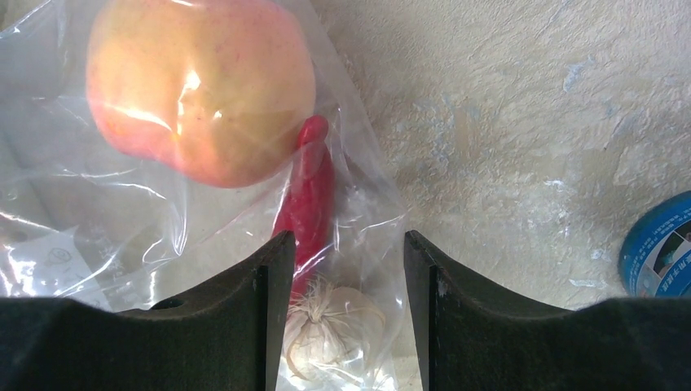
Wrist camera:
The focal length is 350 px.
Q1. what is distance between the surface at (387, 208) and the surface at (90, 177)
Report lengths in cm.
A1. About 19.1 centimeters, straight-line.

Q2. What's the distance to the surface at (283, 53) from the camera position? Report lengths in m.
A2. Looks like 0.120 meters.

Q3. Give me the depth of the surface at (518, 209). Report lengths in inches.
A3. 6.0 inches.

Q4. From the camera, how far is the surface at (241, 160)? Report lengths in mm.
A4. 118 millimeters, roughly.

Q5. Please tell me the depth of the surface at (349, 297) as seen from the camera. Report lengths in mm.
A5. I'd estimate 168 millimeters.

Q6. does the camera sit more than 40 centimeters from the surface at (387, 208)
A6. Nope

